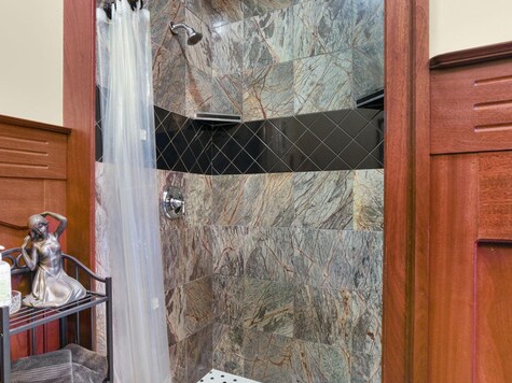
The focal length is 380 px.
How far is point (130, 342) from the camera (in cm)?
149.1
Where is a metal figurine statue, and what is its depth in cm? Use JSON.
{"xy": [49, 265], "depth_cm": 126.4}
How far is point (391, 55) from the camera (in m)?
1.007
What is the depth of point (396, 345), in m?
0.989
